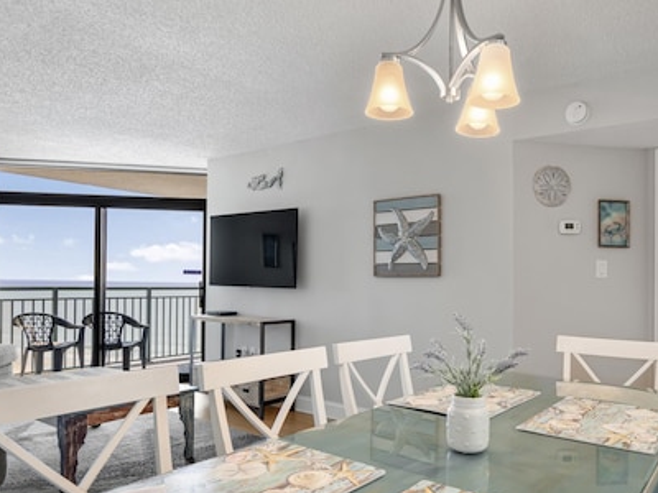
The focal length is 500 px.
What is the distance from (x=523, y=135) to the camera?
310cm

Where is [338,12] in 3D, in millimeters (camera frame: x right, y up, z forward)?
(57, 1031, 2319)

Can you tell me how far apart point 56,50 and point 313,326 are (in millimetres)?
2523

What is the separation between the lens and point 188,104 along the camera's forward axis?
369 cm

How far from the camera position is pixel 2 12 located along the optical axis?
8.39 feet

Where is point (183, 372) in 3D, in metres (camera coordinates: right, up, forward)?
(-1.66, -1.49, 6.08)

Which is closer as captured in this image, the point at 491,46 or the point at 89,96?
the point at 491,46

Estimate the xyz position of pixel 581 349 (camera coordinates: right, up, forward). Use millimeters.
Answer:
(1122, -456, 2061)

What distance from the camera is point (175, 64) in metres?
3.02

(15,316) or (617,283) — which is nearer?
(617,283)

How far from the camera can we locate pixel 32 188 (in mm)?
5856

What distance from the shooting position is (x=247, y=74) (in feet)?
10.2

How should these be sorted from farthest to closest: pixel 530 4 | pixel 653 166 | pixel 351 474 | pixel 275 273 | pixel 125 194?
1. pixel 125 194
2. pixel 275 273
3. pixel 653 166
4. pixel 530 4
5. pixel 351 474

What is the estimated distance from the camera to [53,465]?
3.24m

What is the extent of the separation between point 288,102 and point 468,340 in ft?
8.82

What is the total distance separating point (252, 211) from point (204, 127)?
3.18 ft

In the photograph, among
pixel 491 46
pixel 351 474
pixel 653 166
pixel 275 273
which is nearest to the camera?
pixel 351 474

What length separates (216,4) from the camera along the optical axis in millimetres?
2333

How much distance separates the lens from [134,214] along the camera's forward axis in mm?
5948

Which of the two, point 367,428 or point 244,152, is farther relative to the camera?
point 244,152

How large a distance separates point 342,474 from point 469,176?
2.67 meters

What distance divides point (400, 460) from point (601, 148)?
2846 mm

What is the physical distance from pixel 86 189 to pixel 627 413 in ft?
19.0
